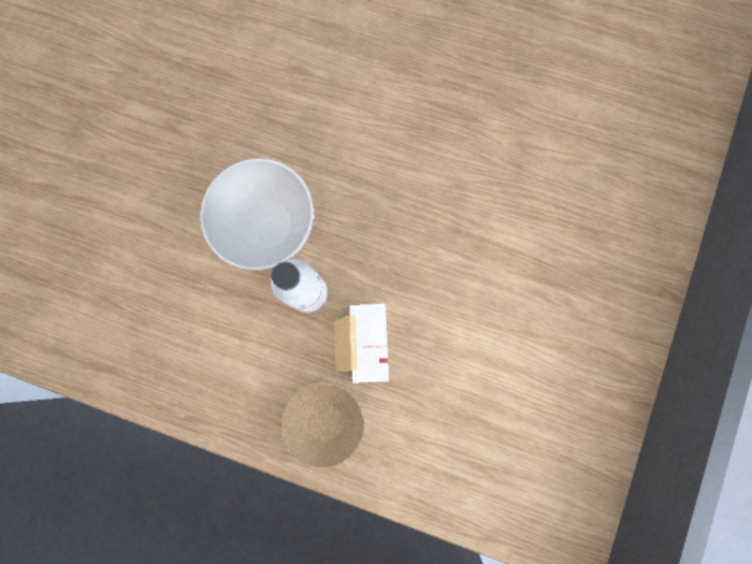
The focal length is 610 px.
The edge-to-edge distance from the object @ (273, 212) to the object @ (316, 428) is 158 millimeters.
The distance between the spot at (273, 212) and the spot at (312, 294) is 187 millimeters.
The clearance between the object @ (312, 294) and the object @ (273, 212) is 14 millimeters.
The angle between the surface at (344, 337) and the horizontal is 68 degrees.
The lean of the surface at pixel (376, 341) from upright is 90 degrees.
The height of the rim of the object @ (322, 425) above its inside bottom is 29 millimeters.
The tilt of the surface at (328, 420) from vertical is 90 degrees.
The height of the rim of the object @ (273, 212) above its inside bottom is 58 millimeters.
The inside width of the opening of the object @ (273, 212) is 140 millimeters.
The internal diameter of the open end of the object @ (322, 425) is 103 millimeters.
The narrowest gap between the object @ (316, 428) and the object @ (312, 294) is 93 millimeters.
